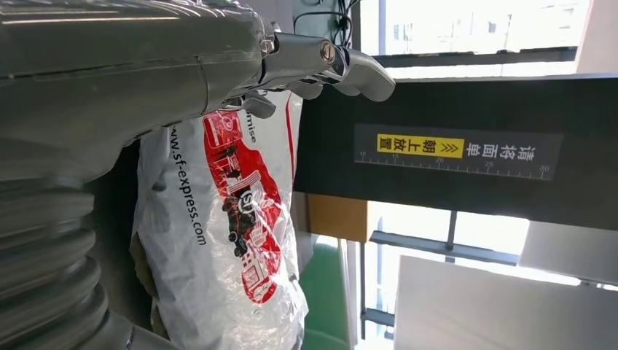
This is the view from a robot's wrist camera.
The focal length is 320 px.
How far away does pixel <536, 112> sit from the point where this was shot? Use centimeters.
28.2 centimeters
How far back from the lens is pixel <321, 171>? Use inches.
16.1 inches
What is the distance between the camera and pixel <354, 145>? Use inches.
14.8 inches
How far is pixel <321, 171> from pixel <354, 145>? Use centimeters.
6.0 centimeters
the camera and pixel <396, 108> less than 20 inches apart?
yep
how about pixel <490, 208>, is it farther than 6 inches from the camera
yep
